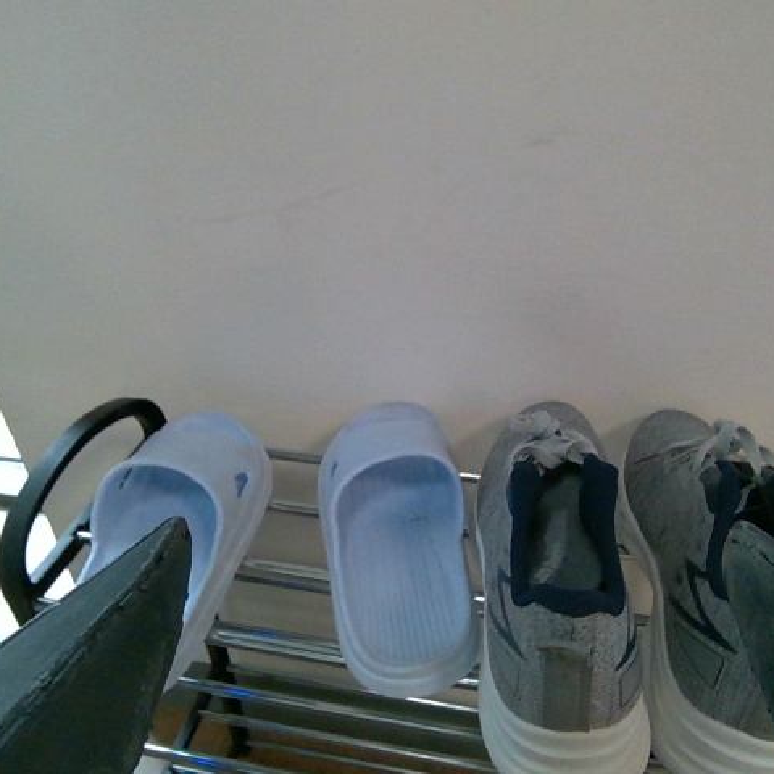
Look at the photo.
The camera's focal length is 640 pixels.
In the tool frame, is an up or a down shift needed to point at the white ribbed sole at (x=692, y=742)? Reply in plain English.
To aim directly at the white ribbed sole at (x=692, y=742), the end effector must shift, in its own frame, down.
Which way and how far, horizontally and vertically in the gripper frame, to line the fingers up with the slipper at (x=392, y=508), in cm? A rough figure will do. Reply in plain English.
The alignment correction needed for the slipper at (x=392, y=508) in the gripper frame is 2 cm to the left and 23 cm down.
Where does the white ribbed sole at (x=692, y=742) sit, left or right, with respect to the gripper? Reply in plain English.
In the photo, the white ribbed sole at (x=692, y=742) is found to the right of the gripper.
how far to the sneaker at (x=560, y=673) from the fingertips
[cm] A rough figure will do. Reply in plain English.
The separation between the fingertips and the sneaker at (x=560, y=673) measures 20 cm.
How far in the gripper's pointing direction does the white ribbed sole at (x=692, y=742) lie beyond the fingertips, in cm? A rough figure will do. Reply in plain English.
Moving straight along its axis, the tool tip reaches the level of the white ribbed sole at (x=692, y=742) after 10 cm.
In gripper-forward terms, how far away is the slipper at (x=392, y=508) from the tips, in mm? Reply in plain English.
The gripper's remaining advance to be level with the slipper at (x=392, y=508) is 281 mm.
